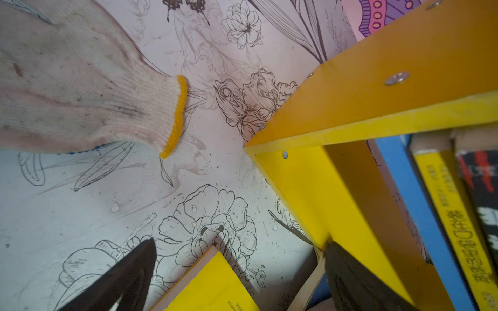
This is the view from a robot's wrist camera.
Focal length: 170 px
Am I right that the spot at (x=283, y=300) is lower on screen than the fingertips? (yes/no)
Yes
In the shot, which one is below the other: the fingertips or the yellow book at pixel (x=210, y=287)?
The yellow book at pixel (x=210, y=287)
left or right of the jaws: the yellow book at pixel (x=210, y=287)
Left
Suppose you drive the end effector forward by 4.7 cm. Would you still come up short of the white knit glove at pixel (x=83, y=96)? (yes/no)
Yes
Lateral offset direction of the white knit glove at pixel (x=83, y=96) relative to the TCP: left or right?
Left
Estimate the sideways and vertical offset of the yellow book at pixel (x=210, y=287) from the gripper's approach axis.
Left by 1.1 in, down by 3.5 in
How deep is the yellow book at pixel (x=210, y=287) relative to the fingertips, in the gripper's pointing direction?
Roughly 1.1 in
